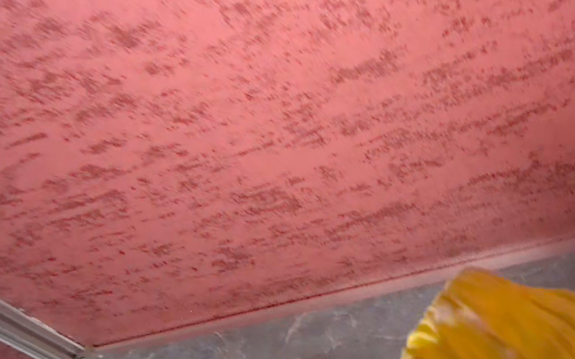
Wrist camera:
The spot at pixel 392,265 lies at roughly 26.7 inches from the camera.
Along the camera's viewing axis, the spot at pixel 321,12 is 16.1 inches out.
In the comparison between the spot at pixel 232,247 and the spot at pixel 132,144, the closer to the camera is the spot at pixel 132,144.
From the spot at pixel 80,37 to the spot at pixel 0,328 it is 24.4 inches.
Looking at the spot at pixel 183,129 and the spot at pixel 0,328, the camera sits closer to the spot at pixel 183,129.
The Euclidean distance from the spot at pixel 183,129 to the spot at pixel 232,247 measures 8.3 inches.
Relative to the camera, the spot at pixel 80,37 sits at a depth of 19.0 inches.
